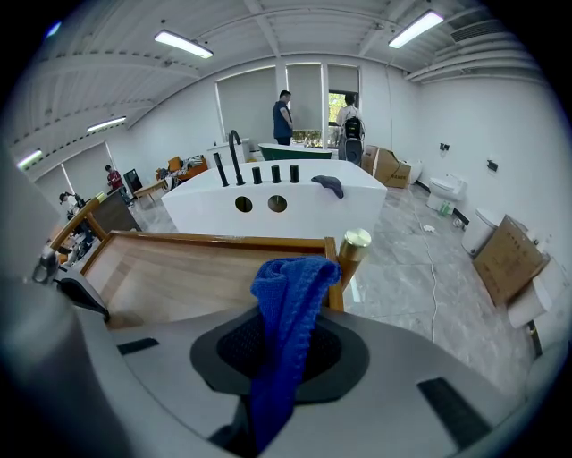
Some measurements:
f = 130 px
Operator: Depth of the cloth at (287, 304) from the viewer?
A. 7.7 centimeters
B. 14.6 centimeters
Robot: A. 7.7 centimeters
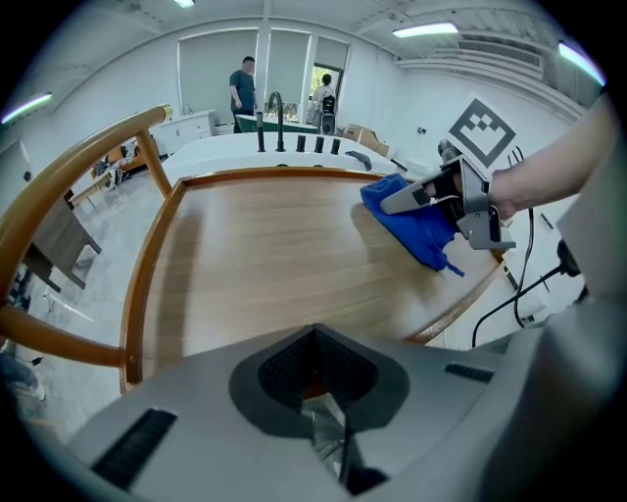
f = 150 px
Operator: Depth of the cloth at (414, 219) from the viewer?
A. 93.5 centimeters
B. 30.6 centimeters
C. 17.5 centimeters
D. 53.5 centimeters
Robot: C. 17.5 centimeters
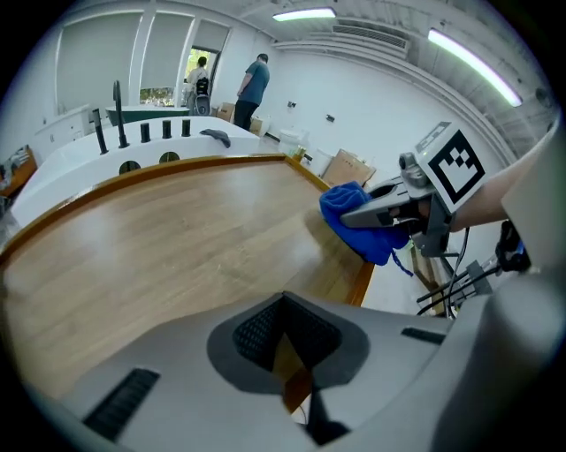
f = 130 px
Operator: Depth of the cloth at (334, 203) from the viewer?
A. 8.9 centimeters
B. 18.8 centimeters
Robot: B. 18.8 centimeters
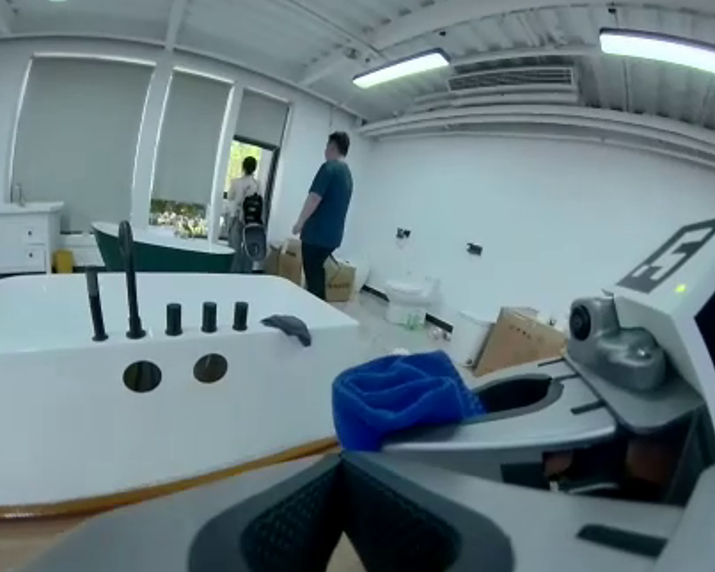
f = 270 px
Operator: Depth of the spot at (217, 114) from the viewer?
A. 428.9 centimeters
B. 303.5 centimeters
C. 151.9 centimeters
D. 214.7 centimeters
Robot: B. 303.5 centimeters
